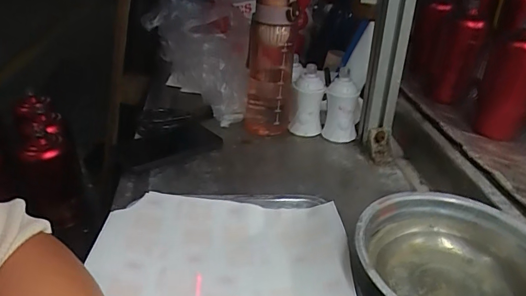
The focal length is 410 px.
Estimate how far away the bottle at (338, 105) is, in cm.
69.5
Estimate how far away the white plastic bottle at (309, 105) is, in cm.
71.6
